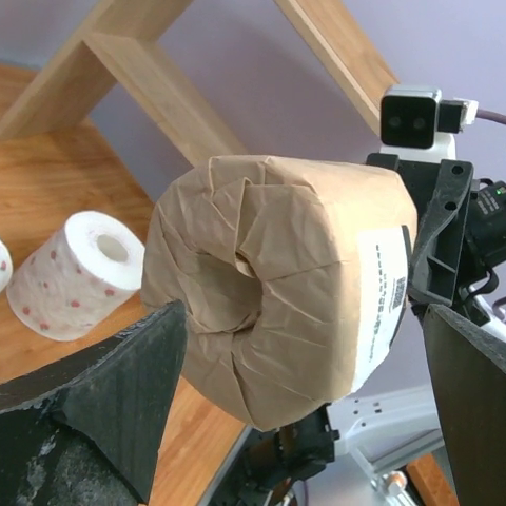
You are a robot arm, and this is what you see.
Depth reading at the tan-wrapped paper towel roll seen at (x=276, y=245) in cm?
16.4 cm
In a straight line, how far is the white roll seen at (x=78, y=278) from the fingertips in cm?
40.3 cm
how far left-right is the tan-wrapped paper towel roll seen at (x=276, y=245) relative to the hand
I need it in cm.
1.0 cm left
